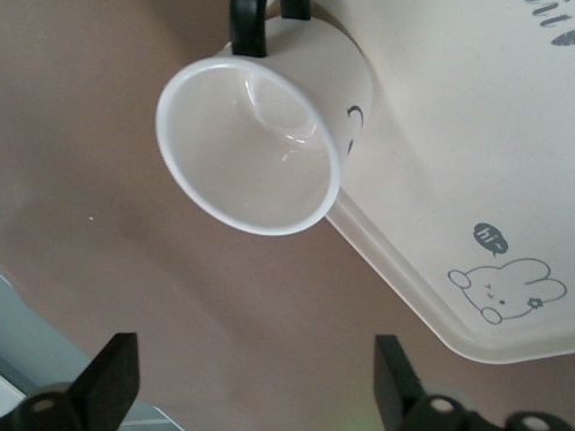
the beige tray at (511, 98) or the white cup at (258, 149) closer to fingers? the white cup
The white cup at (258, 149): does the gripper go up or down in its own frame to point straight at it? up
